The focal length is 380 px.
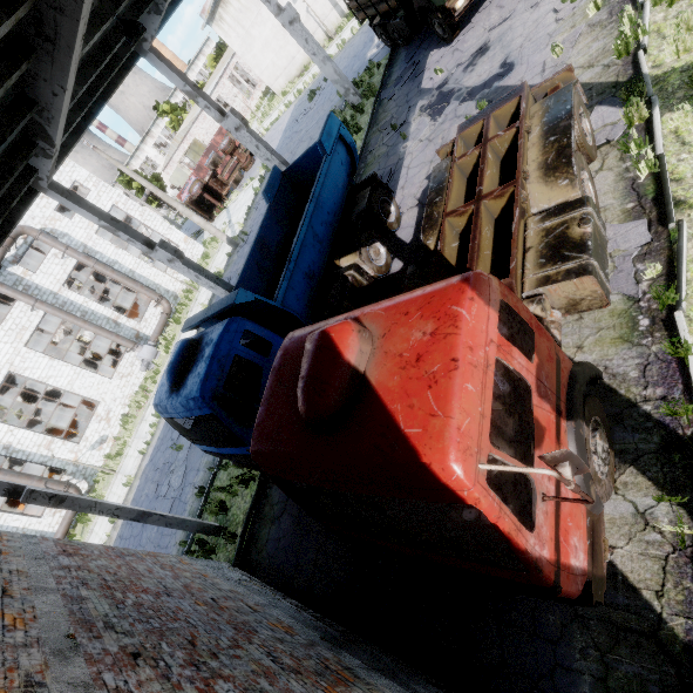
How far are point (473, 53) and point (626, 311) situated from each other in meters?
11.4

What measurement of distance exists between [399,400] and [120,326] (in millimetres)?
28551

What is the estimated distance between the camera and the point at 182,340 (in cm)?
742

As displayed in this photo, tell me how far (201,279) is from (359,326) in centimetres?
974

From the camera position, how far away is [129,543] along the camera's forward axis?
15.0m

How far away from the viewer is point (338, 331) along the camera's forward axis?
350 centimetres

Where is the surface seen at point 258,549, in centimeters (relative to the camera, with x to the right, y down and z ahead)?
(-220, 505, 912)

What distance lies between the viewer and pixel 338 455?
321 centimetres

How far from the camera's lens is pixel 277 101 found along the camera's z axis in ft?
119

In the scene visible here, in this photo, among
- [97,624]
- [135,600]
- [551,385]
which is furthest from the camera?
[135,600]

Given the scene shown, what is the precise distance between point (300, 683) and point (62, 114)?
10231 millimetres

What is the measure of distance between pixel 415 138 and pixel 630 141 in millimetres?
7421

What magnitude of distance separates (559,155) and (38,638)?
29.4 feet

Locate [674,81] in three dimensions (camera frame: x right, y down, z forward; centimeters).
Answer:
(578, -466, 693)

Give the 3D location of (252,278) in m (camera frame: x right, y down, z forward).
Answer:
(-2.62, -1.88, 10.42)

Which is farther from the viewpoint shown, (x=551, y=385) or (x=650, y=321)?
(x=650, y=321)

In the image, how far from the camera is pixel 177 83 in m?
12.7

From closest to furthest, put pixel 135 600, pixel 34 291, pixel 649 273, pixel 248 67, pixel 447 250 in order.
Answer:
pixel 135 600 → pixel 649 273 → pixel 447 250 → pixel 34 291 → pixel 248 67

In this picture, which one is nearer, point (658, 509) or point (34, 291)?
point (658, 509)

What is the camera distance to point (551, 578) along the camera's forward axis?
2.93 m

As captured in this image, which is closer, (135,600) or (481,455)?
(481,455)

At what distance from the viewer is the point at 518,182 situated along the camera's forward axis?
6.12 m

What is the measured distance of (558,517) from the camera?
320 centimetres
